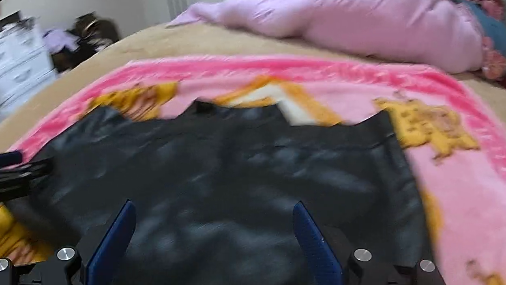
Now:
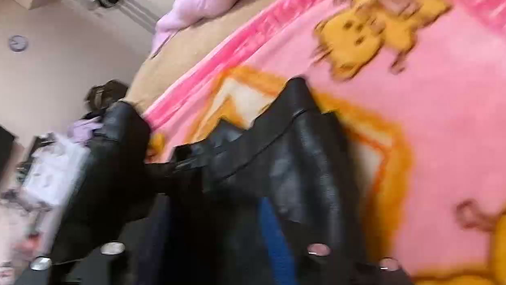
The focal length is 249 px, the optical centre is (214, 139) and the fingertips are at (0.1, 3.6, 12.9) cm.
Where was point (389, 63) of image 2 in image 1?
[431, 156]
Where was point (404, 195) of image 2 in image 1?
[435, 242]
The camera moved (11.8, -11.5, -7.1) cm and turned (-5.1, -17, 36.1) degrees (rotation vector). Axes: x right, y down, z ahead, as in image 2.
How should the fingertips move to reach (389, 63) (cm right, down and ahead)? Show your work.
In image 1: (431, 156)
Lens distortion: too large to triangulate
Depth by eye ~ 22.0 cm
Right of the camera ~ 19.8 cm
Down from the camera ~ -8.5 cm
Offset = (right, down, depth) - fingertips = (19.8, -8.5, 22.0) - (0.1, 3.6, 12.9) = (19.7, -12.1, 9.1) cm
Between the fingers? no
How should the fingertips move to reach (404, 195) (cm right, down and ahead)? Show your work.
In image 1: (435, 242)
Lens distortion: too large to triangulate
Depth by eye ~ 15.6 cm
Right of the camera ~ 15.5 cm
Down from the camera ~ 4.6 cm
Offset = (right, down, depth) - fingertips = (15.5, 4.6, 15.6) - (0.1, 3.6, 12.9) = (15.4, 1.0, 2.7) cm
Between the fingers? no
